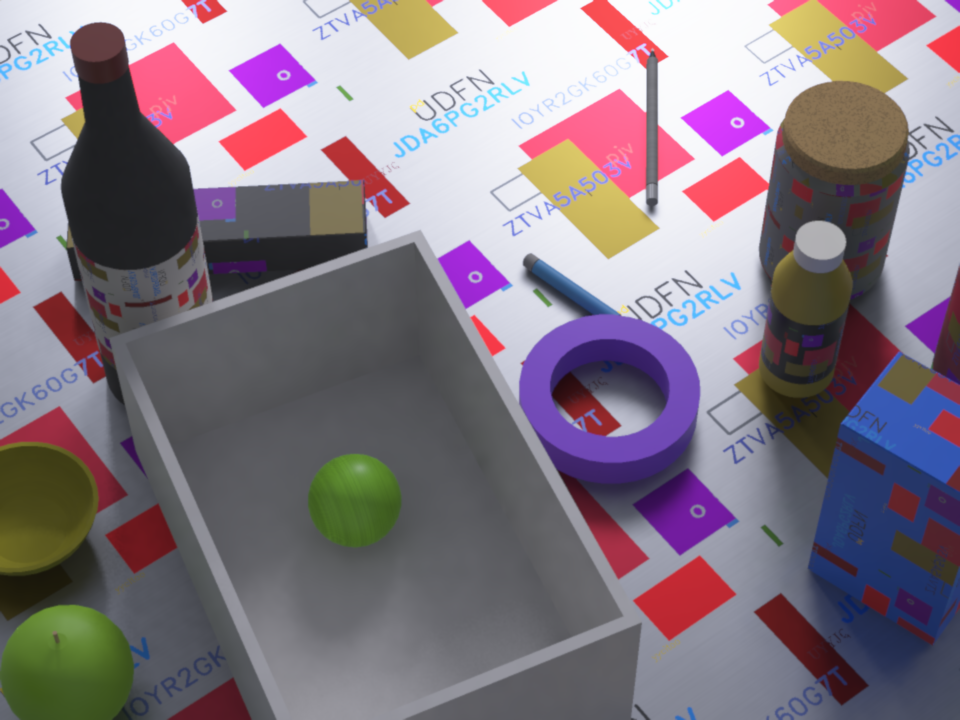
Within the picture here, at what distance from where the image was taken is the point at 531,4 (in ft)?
5.32

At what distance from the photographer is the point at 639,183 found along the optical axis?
1517 millimetres

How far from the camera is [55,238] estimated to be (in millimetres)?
1490

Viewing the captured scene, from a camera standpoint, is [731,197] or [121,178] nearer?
[121,178]

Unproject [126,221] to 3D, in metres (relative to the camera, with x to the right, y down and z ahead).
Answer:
(-0.202, -0.079, 1.251)

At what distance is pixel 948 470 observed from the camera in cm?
119.0

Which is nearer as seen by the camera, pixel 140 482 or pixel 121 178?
pixel 121 178

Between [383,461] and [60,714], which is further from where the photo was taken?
[383,461]

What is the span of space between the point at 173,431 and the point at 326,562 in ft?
0.44

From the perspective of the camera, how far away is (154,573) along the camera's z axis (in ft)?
4.38

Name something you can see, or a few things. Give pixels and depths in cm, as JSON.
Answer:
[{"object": "ball", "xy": [354, 500], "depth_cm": 130.1}]

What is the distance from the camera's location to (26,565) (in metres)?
1.33

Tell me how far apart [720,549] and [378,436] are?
227mm

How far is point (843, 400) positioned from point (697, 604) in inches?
7.15

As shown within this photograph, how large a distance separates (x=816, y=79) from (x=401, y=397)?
405mm

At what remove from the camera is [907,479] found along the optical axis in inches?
47.38

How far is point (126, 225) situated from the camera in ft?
4.11

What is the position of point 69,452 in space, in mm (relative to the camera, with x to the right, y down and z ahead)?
(-253, 57, 1350)
